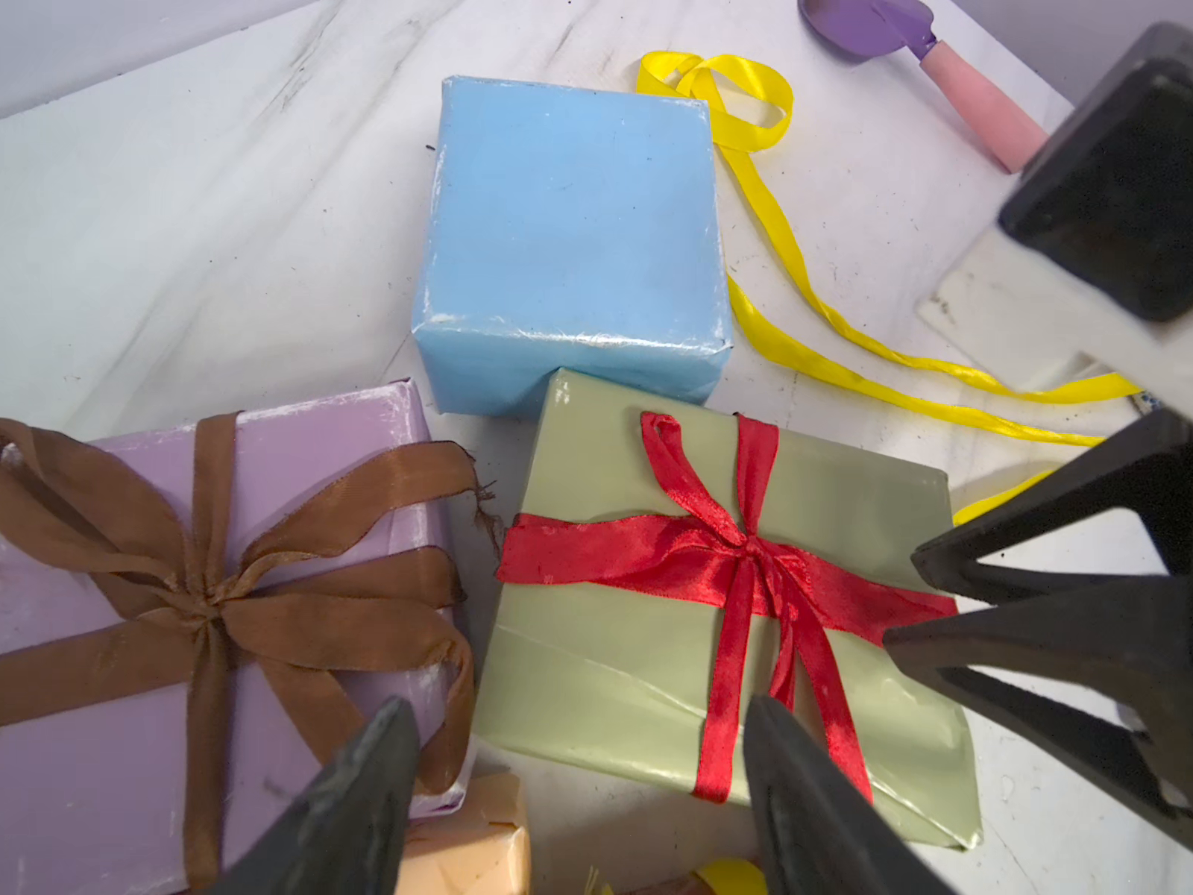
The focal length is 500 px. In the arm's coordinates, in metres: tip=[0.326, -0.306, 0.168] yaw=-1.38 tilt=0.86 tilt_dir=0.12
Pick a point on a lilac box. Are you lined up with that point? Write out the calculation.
Lilac box: at (318, 458)
Spot straight below the gripper: (571, 697)
Offset right in the image ≈ -0.090 m
Offset up in the image ≈ 0.072 m
Image right, in the arm's axes = (cos(yaw), sin(yaw)) = (cos(-1.38), sin(-1.38)) = (0.190, -0.982)
Image up, in the arm's axes = (-sin(yaw), cos(yaw)) = (0.982, 0.190)
Move = offset right · image right + offset up · image up = -0.090 · (0.190, -0.982) + 0.072 · (0.982, 0.190) = (0.054, 0.102) m
New position = tip + move = (0.326, -0.306) + (0.054, 0.102) = (0.380, -0.204) m
Distance to move = √(0.054² + 0.102²) = 0.115 m
Lined up (within 0.02 m)? 0.115 ≥ 0.02, so no
